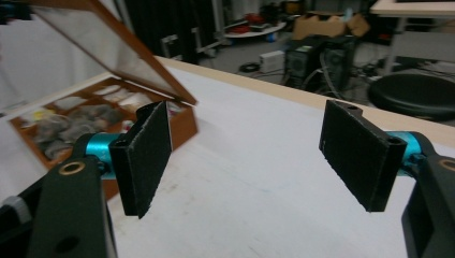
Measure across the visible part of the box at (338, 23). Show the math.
True size ≈ 71.2 cm
Edge pixels: (295, 26), (366, 22)
Size in the image = sqrt((366 - 295)^2 + (26 - 22)^2) = 71 px
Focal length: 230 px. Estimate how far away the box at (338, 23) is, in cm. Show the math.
Distance from the camera = focal length * true size / size in the image = 230 * 71.2 / 71 = 230.6 cm
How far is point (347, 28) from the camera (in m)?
2.229
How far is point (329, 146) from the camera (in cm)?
10.9
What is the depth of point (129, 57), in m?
0.313
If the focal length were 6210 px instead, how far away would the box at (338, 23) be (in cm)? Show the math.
Distance from the camera = focal length * true size / size in the image = 6210 * 71.2 / 71 = 6227.5 cm
